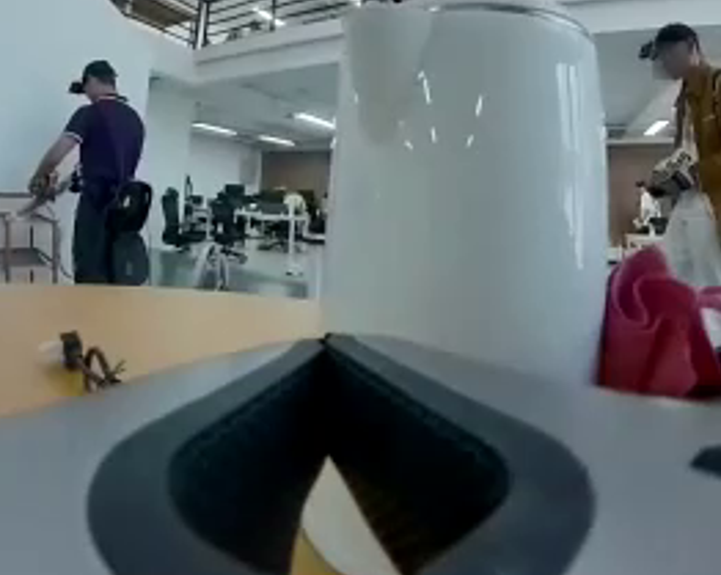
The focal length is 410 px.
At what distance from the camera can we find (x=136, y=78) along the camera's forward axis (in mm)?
2602

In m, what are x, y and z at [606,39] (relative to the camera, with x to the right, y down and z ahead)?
(2.097, -1.848, 2.737)

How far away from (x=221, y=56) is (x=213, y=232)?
8.222 ft

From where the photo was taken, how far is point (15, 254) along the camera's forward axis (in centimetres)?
184.0

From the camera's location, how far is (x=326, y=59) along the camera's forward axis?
363.0 cm

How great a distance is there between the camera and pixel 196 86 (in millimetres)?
4448

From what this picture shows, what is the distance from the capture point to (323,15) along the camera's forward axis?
4.09 meters

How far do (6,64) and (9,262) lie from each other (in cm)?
119.2

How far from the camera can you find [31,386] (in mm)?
300

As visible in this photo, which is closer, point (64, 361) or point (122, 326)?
point (64, 361)

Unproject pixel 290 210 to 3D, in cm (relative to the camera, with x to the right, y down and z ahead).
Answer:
(-116.3, -124.1, 680.3)

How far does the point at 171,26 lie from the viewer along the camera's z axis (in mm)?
3985

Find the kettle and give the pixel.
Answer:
[471,171]

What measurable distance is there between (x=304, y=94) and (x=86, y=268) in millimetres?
4047

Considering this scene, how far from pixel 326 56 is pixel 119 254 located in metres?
2.91

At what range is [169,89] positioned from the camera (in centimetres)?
453.8
